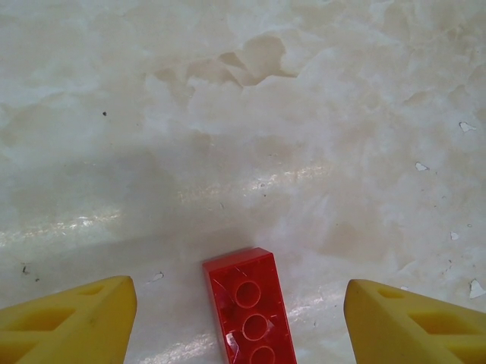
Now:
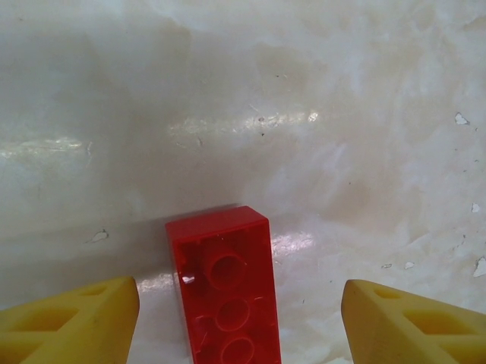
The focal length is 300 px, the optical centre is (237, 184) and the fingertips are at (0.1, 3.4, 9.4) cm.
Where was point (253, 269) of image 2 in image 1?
[266, 292]
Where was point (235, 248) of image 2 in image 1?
[251, 276]
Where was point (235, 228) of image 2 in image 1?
[250, 261]
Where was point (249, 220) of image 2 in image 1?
[260, 254]
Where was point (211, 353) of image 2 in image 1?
[242, 360]
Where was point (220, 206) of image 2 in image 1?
[240, 249]
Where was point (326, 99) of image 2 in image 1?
[308, 166]
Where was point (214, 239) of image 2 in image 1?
[236, 270]
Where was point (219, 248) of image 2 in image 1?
[241, 276]
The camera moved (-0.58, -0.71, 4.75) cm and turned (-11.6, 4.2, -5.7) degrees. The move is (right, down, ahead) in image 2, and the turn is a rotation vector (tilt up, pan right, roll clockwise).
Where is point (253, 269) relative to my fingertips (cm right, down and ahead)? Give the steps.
Same point in image 1: (266, 292)
Lens distortion: small
Without the rotation = (266, 292) rotated by (11.6, -4.2, 5.7) degrees = (236, 228)
Parallax in y = 228 - 269 = -41 px
Pixels from centre = 228 - 184 = 44 px
Depth = (focal length · move down - pixels from centre · move ahead) / parallax = (300 · (-0.71) - 44 · 4.75) / (-41) = (-213 - 209) / (-41) = -422 / (-41) = 10.3 cm
Right of the camera = (x - centre x) · depth / focal length = (253 - 237) · 10.3 / 300 = 0.5 cm
Down from the camera = (y - centre y) · depth / focal length = (269 - 184) · 10.3 / 300 = 2.9 cm
Offset = (right, down, depth) - fingertips = (0.5, 2.9, 10.3) - (0.1, 3.4, 9.4) = (0.4, -0.5, 0.9) cm
Is that point where the fingertips would close? maybe
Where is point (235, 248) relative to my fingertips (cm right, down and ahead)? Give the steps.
Same point in image 1: (251, 276)
Lens distortion: small
Without the rotation = (251, 276) rotated by (11.6, -4.2, 5.7) degrees = (223, 213)
Parallax in y = 213 - 248 = -35 px
Pixels from centre = 213 - 184 = 29 px
Depth = (focal length · move down - pixels from centre · move ahead) / parallax = (300 · (-0.71) - 29 · 4.75) / (-35) = (-213 - 137.75) / (-35) = -350.75 / (-35) = 10.0 cm
Right of the camera = (x - centre x) · depth / focal length = (235 - 237) · 10.0 / 300 = -0.1 cm
Down from the camera = (y - centre y) · depth / focal length = (248 - 184) · 10.0 / 300 = 2.1 cm
Offset = (right, down, depth) - fingertips = (-0.1, 2.1, 10.0) - (0.1, 3.4, 9.4) = (-0.2, -1.3, 0.6) cm
Is that point where the fingertips would close? maybe
